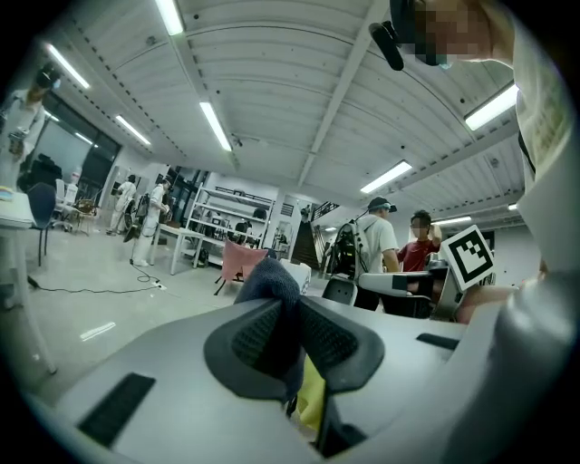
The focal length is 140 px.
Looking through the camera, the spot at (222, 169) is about 3.93 m away.
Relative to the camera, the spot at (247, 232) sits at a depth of 3.35 m.
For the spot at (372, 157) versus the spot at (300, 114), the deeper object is the spot at (372, 157).
